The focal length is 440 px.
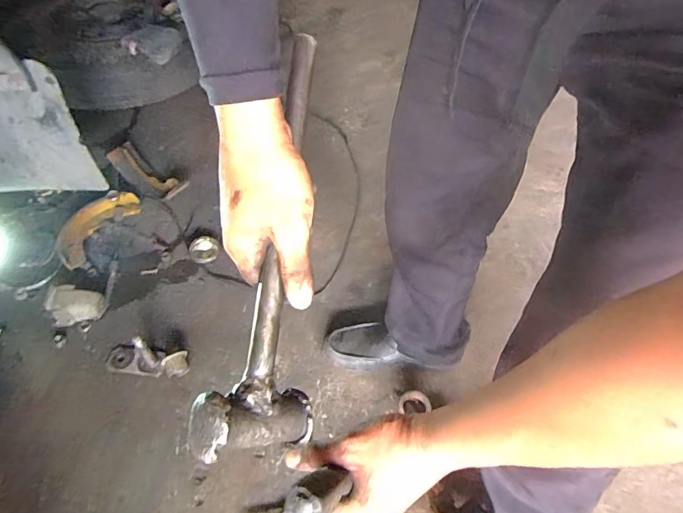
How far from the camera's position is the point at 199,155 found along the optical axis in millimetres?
1356

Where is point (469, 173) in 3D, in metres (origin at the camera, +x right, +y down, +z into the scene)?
(0.174, -0.113, 0.595)

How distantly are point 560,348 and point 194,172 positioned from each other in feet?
4.006

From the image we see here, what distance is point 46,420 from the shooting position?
867 millimetres

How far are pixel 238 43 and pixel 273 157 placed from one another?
0.077 metres

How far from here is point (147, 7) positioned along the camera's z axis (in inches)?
61.63

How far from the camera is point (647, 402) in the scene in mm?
232

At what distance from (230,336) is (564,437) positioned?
0.826m

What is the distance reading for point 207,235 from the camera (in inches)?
45.90

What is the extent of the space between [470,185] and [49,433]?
901 mm

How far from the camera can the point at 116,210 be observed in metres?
1.202

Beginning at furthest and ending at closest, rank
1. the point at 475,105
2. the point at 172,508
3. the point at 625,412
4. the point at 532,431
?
1. the point at 172,508
2. the point at 475,105
3. the point at 532,431
4. the point at 625,412

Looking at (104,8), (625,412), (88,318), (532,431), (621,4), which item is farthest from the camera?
(104,8)

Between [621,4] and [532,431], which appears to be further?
[621,4]

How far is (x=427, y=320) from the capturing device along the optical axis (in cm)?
82.0

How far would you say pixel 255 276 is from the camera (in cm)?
36.3

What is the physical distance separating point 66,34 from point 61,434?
1.266 m

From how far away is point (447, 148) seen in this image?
0.573 metres

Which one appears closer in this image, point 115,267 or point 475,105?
point 475,105

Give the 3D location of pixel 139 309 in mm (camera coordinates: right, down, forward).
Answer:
(-484, 127, 1048)

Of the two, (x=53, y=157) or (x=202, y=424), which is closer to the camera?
(x=202, y=424)

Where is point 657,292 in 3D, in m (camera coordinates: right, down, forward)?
(0.176, 0.020, 0.244)

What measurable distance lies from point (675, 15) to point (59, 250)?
124.0 cm
